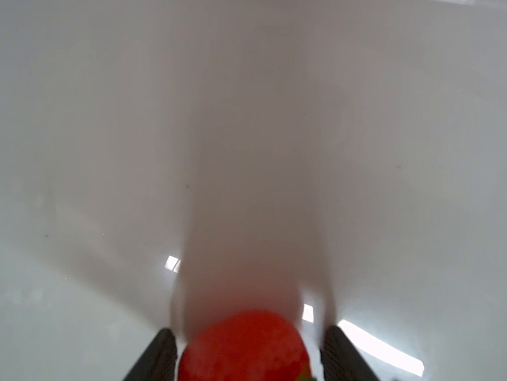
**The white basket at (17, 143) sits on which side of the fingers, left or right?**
left

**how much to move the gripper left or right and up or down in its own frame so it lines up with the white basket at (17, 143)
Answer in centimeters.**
left 6.5; up 5.8

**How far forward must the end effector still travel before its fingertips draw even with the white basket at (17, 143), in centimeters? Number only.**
1.6

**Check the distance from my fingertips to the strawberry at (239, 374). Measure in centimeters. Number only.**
2.0

